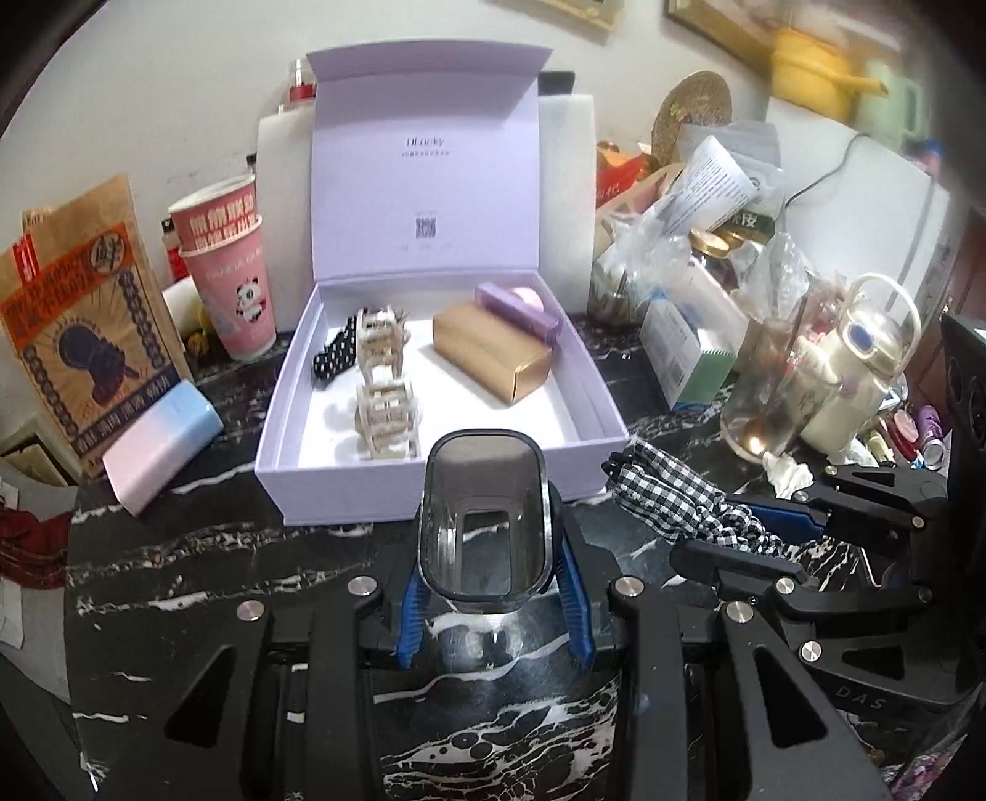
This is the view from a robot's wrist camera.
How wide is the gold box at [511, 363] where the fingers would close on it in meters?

0.056

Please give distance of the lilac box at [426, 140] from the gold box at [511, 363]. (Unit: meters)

0.238

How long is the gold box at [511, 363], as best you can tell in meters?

0.110

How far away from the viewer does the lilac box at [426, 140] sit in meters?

0.288

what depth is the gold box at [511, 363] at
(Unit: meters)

0.287

